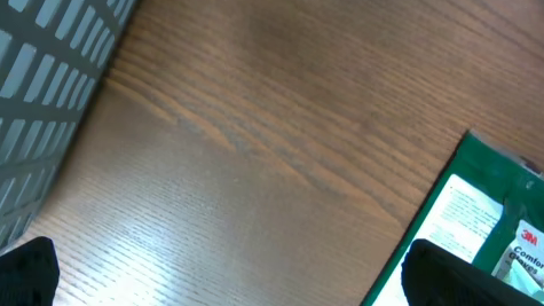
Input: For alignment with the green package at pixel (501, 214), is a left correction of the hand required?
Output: no
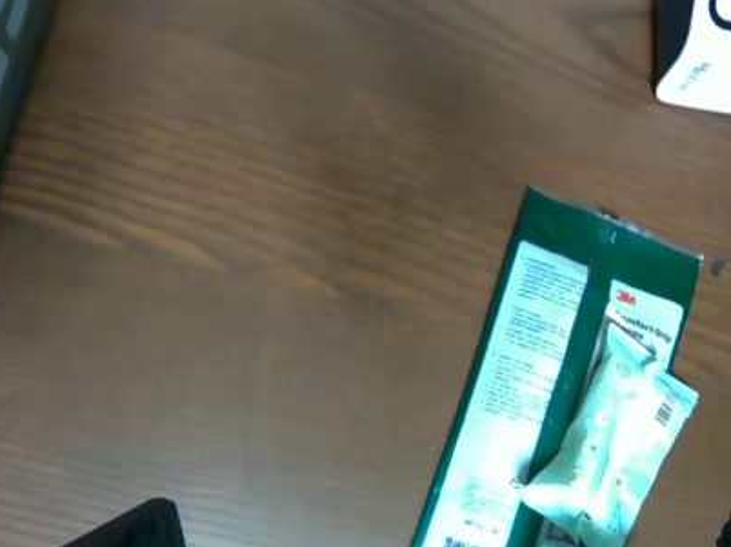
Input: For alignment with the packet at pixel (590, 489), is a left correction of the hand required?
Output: no
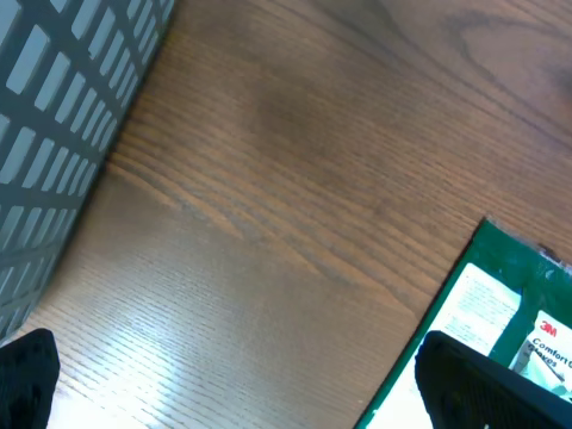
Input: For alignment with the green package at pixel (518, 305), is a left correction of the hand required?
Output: no
